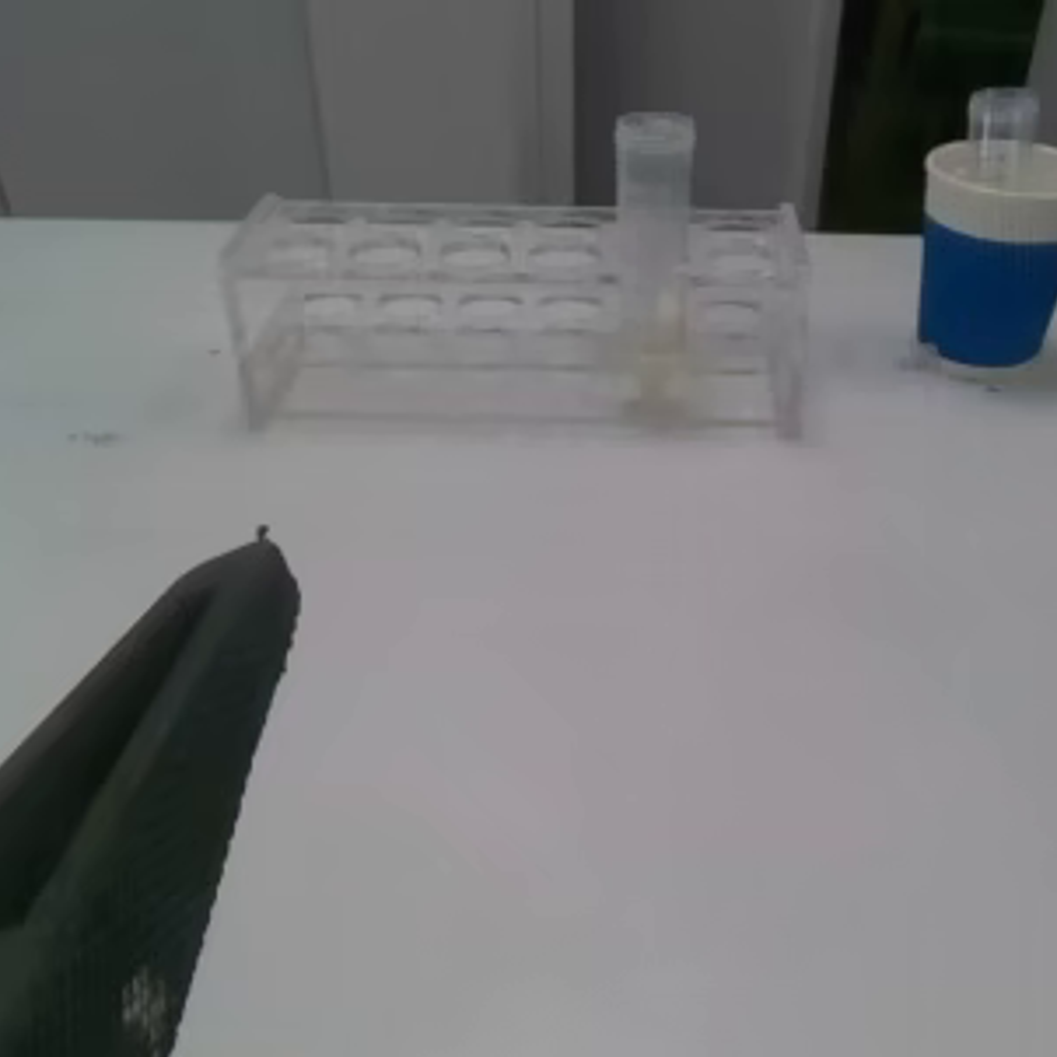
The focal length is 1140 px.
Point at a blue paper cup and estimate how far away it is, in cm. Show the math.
Location: (1002, 232)
Edge pixels: (1005, 367), (1016, 182)
Apparent span = sqrt((1016 - 1005)^2 + (367 - 182)^2) = 185 px
Physical span: about 8.5 cm
Depth = focal length * physical span / apparent span = 1140 * 8.5 / 185 = 52.4 cm
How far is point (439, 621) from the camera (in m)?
0.390
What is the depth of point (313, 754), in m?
0.341
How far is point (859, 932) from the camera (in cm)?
29.5
